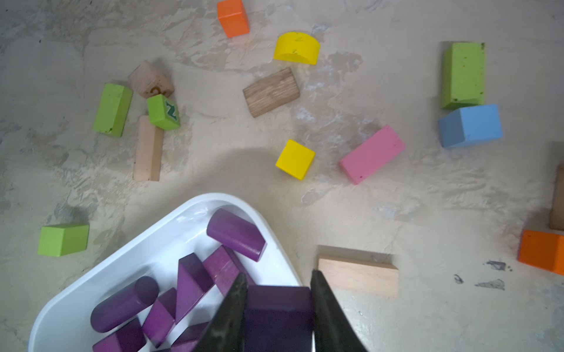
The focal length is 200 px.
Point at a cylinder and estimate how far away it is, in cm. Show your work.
Pixel: (235, 235)
Edges: (210, 219), (264, 248)
Apparent size = √((264 − 210)² + (248 − 219)²) = 61 px
Actual size ≈ 6.2 cm
Depth = focal length × actual size / apparent size = 200 × 6.2 / 61 = 20.3 cm
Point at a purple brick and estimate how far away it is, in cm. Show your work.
Pixel: (125, 304)
Edges: (116, 292), (132, 317)
Apparent size = √((132 − 116)² + (317 − 292)²) = 30 px
Actual size ≈ 3.0 cm
Depth = focal length × actual size / apparent size = 200 × 3.0 / 30 = 20.0 cm
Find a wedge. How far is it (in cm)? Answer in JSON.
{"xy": [190, 280], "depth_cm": 20.3}
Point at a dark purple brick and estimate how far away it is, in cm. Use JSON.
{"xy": [278, 317], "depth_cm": 8.0}
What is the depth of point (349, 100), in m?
0.229
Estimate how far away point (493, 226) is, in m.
0.196
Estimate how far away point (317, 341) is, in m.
0.080
